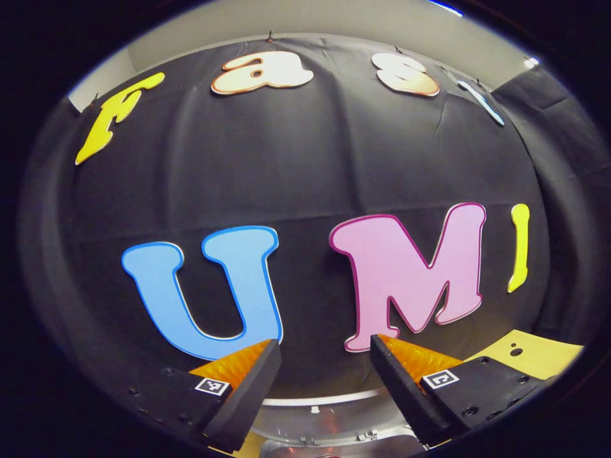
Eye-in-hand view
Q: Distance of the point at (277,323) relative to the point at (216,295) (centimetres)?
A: 12.1
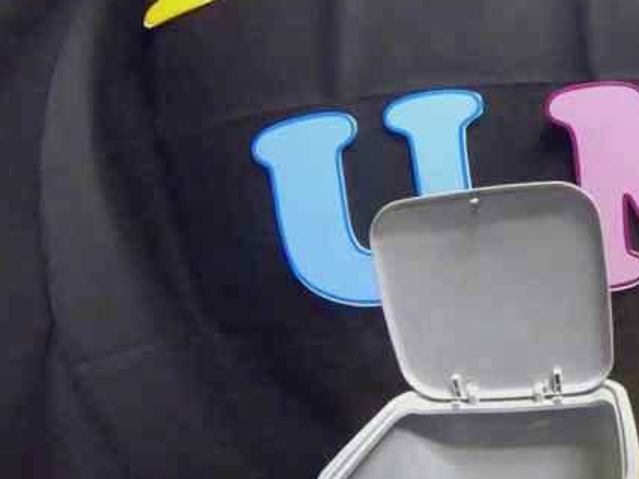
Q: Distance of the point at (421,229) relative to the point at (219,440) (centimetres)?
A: 78.7
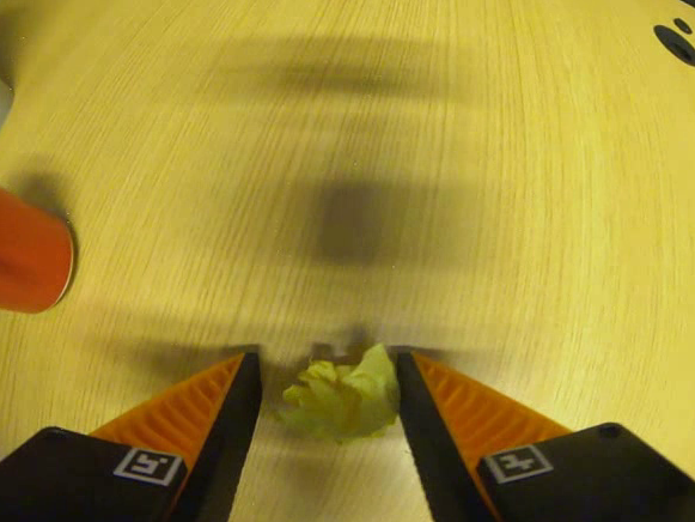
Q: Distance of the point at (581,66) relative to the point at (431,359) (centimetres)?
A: 20.5
